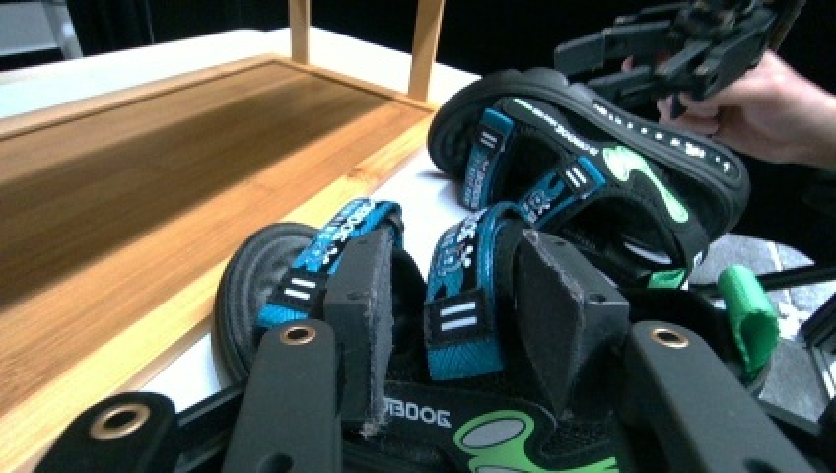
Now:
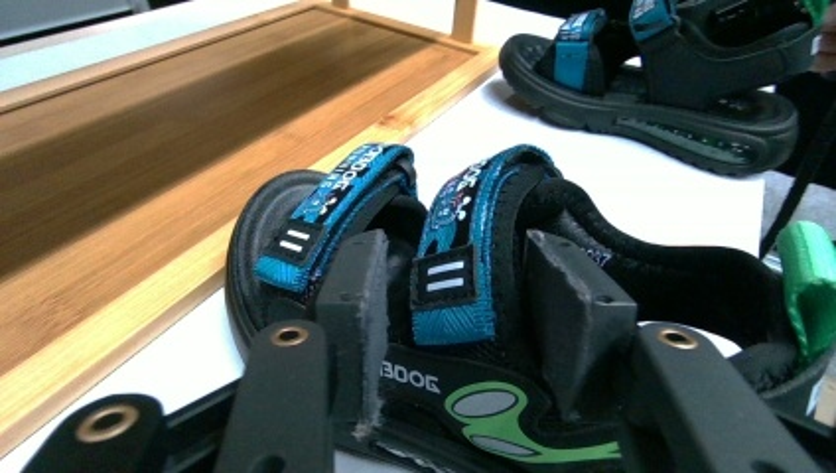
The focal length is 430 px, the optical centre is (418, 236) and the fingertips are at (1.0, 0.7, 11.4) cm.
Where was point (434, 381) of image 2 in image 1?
[445, 415]
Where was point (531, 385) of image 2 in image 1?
[538, 409]
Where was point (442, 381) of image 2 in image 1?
[453, 414]
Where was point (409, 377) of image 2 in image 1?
[420, 414]
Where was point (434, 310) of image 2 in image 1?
[450, 347]
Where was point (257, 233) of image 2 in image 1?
[246, 283]
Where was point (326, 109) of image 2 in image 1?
[293, 161]
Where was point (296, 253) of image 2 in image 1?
[303, 300]
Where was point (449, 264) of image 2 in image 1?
[460, 306]
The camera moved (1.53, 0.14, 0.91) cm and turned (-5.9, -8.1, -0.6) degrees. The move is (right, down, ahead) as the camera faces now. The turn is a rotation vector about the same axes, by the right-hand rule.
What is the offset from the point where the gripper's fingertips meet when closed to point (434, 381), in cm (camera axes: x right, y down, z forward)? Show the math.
Match in image 1: (445, 415)
Lens distortion: small
Without the rotation = (445, 415) rotated by (5.9, 8.1, 0.6) degrees = (503, 368)
Parallax in x = 503 - 434 = 69 px
Pixels from centre = 503 - 418 = 85 px
Depth = (focal length × move right - pixels from centre × move ahead) / parallax = (430 × 1.53 - 85 × 0.91) / 69 = (657.9 - 77.35) / 69 = 580.55 / 69 = 8.4 cm
Right of the camera = (x - centre x) × depth / focal length = (434 - 418) × 8.4 / 430 = 0.3 cm
Down from the camera = (y - centre y) × depth / focal length = (381 - 236) × 8.4 / 430 = 2.8 cm
Offset = (right, down, depth) - fingertips = (0.3, 2.8, 8.4) - (1.0, 0.7, 11.4) = (-0.7, 2.1, -3.0) cm
Between the fingers? maybe
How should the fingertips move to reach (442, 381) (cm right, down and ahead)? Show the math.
Match in image 1: (453, 414)
Lens distortion: small
Without the rotation = (453, 414) rotated by (5.9, 8.1, 0.6) degrees = (511, 368)
Parallax in x = 511 - 442 = 69 px
Pixels from centre = 511 - 418 = 93 px
Depth = (focal length × move right - pixels from centre × move ahead) / parallax = (430 × 1.53 - 93 × 0.91) / 69 = (657.9 - 84.63) / 69 = 573.27 / 69 = 8.3 cm
Right of the camera = (x - centre x) × depth / focal length = (442 - 418) × 8.3 / 430 = 0.5 cm
Down from the camera = (y - centre y) × depth / focal length = (381 - 236) × 8.3 / 430 = 2.8 cm
Offset = (right, down, depth) - fingertips = (0.5, 2.8, 8.3) - (1.0, 0.7, 11.4) = (-0.5, 2.1, -3.1) cm
Between the fingers? maybe
